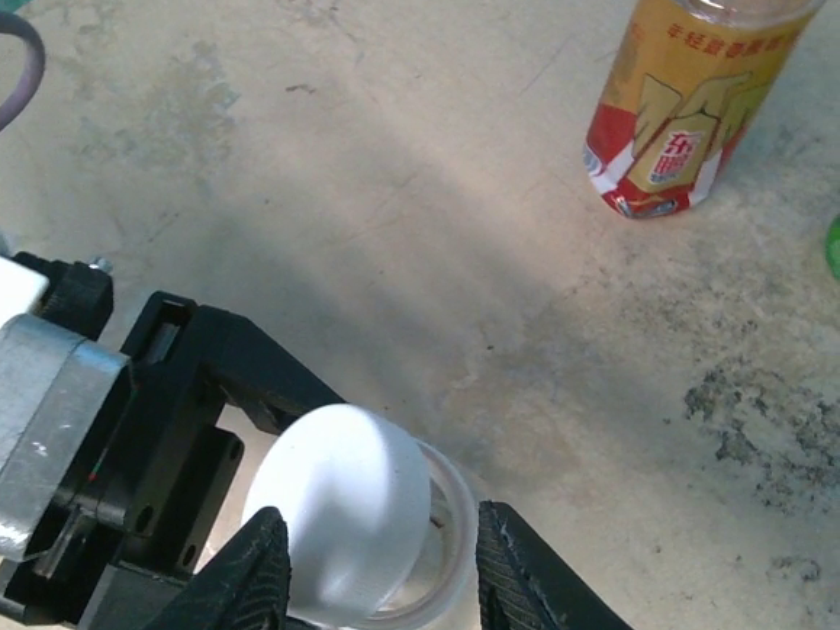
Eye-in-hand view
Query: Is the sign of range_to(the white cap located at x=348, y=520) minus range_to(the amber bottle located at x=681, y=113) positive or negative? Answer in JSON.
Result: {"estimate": "negative"}
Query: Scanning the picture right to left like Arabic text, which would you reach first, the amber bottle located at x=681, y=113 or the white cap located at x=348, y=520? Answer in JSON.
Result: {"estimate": "the amber bottle"}
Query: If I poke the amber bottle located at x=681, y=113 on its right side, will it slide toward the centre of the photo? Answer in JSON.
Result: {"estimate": "yes"}
